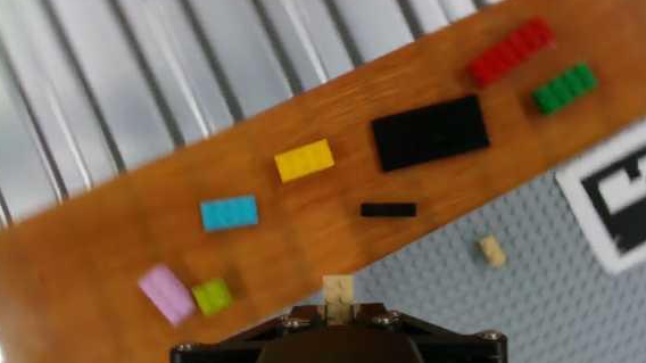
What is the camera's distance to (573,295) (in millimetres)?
292

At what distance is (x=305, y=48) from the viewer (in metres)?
0.313

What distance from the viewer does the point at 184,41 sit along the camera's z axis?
320mm

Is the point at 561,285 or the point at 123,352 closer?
the point at 561,285

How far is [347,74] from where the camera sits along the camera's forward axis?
12.15 inches

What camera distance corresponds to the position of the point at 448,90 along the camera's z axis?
0.303 meters

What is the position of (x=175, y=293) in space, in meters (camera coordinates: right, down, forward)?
(-0.087, 0.066, 0.307)

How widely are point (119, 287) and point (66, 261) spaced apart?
37 millimetres

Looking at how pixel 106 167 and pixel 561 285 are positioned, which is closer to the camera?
pixel 561 285

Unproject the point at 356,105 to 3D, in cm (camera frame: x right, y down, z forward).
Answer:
(2.0, -4.6, 30.8)

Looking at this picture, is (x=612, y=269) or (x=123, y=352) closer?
(x=612, y=269)

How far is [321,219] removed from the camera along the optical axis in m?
0.309

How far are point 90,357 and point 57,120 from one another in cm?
14.8

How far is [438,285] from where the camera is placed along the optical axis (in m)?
0.300

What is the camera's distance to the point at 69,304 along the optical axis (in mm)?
323

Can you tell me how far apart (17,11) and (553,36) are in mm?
326

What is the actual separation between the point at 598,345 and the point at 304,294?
0.173m

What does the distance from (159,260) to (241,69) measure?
12.6 cm

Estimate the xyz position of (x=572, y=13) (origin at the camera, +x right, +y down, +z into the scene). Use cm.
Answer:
(14.6, -9.8, 29.6)

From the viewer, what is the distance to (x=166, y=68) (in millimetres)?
321

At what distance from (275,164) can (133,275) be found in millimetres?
111
